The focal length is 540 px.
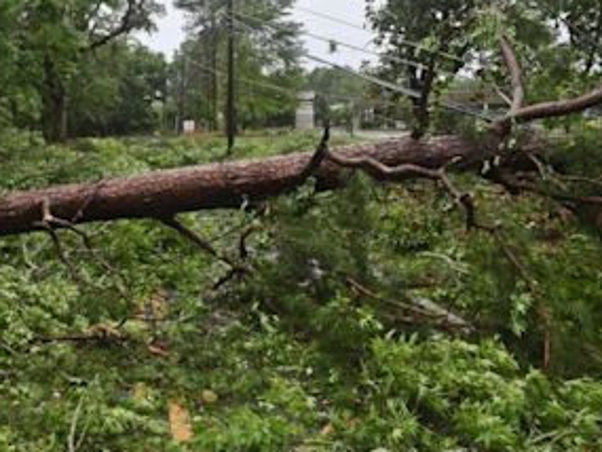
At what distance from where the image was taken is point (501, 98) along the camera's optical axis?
4.79 m

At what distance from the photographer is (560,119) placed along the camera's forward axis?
15.8 feet

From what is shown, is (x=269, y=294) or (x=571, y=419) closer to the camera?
(x=571, y=419)

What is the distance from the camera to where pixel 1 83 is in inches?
328

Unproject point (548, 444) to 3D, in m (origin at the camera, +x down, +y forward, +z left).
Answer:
(0.94, 2.86, -1.03)

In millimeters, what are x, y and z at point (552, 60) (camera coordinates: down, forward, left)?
(-1702, 5986, -2408)

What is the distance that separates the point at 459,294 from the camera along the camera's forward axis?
455cm

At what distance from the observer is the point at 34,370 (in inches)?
116

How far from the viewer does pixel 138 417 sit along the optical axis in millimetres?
2662

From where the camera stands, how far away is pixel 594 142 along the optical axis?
13.3ft

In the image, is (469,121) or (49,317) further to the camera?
(469,121)

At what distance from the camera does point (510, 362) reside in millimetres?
3363

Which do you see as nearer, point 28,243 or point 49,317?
point 49,317

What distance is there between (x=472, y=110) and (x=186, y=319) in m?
2.84

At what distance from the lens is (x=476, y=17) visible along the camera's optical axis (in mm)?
4905

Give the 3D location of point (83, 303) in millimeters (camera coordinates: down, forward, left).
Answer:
(575, 3785, 1604)

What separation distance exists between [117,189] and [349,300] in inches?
76.0

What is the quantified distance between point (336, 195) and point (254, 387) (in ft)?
4.69

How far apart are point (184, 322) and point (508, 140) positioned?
2.73 m

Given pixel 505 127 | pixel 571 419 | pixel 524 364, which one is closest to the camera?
pixel 571 419

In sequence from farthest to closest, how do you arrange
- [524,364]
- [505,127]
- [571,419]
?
[505,127] > [524,364] > [571,419]

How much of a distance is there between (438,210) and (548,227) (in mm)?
1729

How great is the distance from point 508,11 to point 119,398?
516 cm
